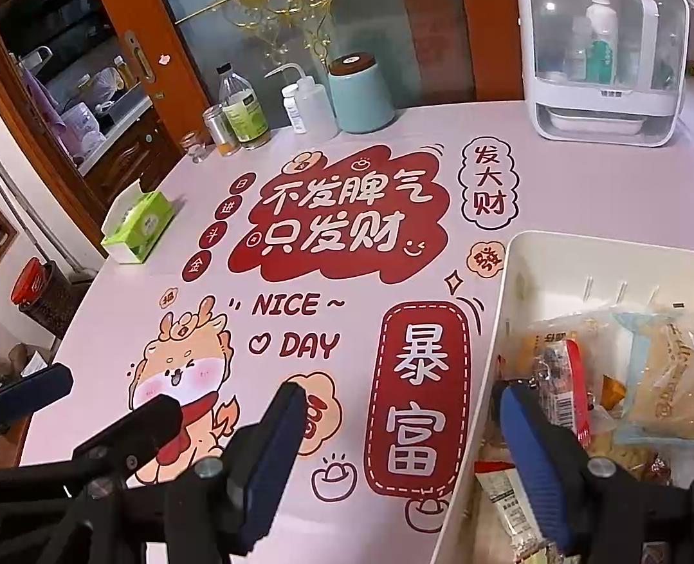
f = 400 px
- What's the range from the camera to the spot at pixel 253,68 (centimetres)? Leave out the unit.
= 77.5
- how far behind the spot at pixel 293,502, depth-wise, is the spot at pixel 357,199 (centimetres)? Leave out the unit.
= 24.9
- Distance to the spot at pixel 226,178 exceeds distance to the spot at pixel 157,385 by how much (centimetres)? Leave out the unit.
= 28.9
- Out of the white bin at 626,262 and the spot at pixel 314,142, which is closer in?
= white bin at 626,262
